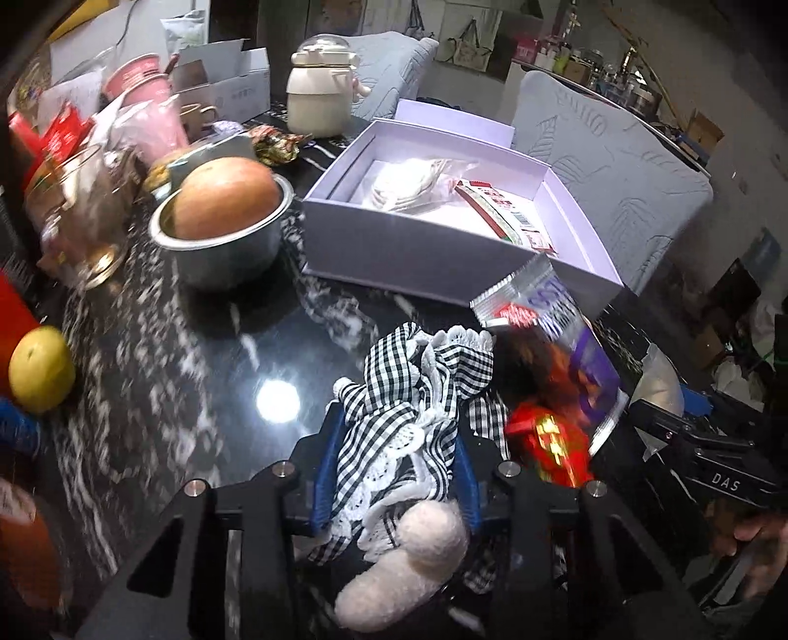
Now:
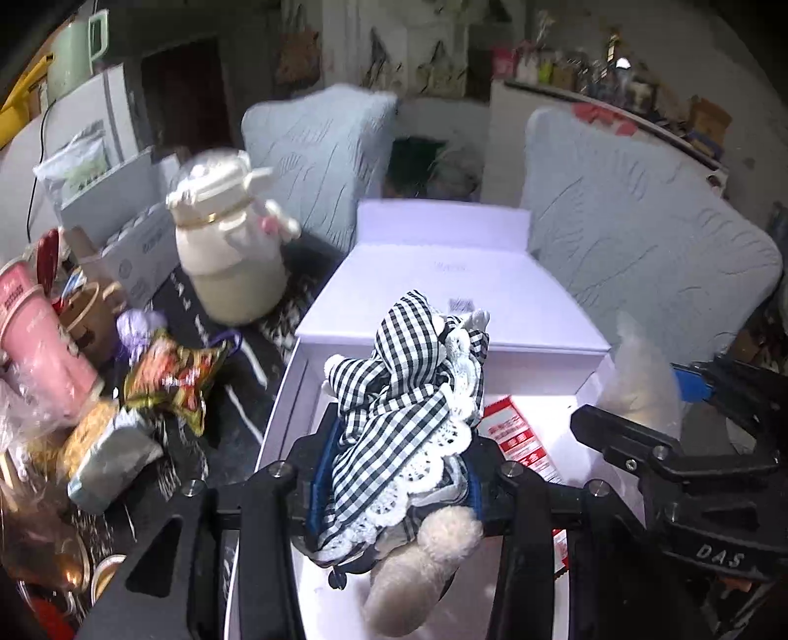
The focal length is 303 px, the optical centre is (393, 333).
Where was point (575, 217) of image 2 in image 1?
[548, 139]
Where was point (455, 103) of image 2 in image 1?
[476, 74]
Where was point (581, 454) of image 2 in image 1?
[538, 219]
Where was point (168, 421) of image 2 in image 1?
hidden
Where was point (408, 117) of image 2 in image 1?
[429, 80]
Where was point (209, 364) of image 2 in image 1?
[301, 138]
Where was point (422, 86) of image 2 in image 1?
[448, 56]
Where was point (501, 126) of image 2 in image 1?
[512, 100]
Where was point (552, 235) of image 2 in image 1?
[530, 149]
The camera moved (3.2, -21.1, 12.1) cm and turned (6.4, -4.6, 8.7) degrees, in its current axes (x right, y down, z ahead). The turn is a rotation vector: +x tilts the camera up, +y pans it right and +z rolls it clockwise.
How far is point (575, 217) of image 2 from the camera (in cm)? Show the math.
Same point in image 1: (548, 139)
Lens distortion: too large to triangulate
Depth by eye ≈ 33.9 cm
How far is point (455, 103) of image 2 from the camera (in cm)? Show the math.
Same point in image 1: (476, 74)
Lens distortion: too large to triangulate
Depth by eye ≈ 150.4 cm
